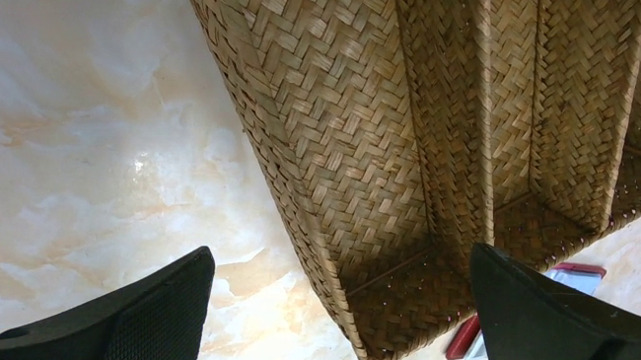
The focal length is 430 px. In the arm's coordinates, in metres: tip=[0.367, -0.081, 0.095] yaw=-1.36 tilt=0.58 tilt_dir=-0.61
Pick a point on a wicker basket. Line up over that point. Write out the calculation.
Wicker basket: pixel (480, 101)
Going straight down, the gripper lands at: (326, 232)
Offset right in the image ≈ 0.067 m
Offset up in the image ≈ 0.043 m
Image right, in the arm's axes = (cos(yaw), sin(yaw)) = (cos(-1.36), sin(-1.36)) = (0.209, -0.978)
Image up, in the arm's axes = (-sin(yaw), cos(yaw)) = (0.978, 0.209)
Move = offset right * image right + offset up * image up = 0.067 * (0.209, -0.978) + 0.043 * (0.978, 0.209) = (0.056, -0.057) m
Target = tip + move = (0.367, -0.081) + (0.056, -0.057) = (0.423, -0.138) m
Distance to move = sqrt(0.056^2 + (-0.057)^2) = 0.080 m
Lined up before the move (within 0.02 m)? 0.080 >= 0.02, so no
